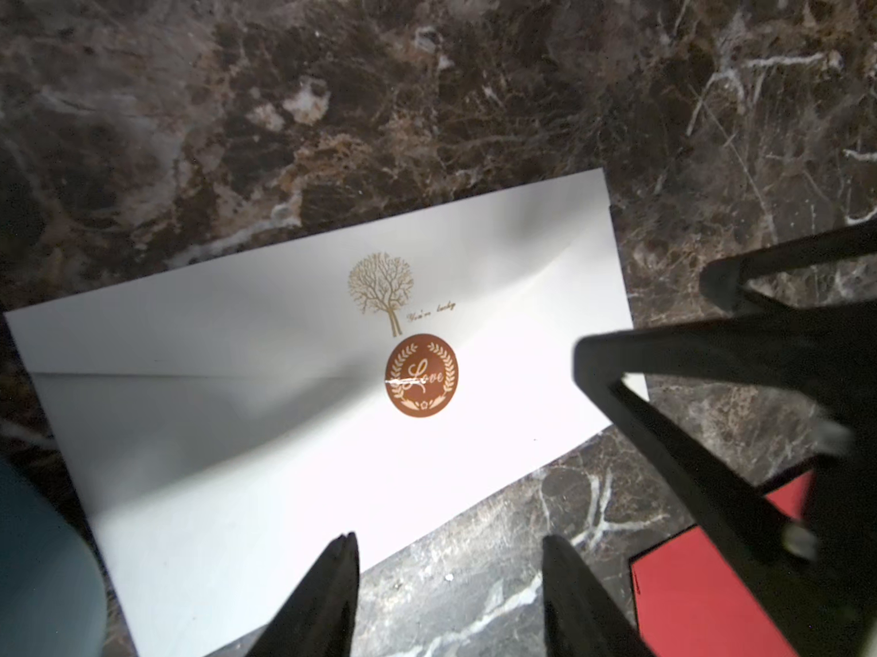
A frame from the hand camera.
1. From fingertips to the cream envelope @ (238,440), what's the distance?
7.5 centimeters.
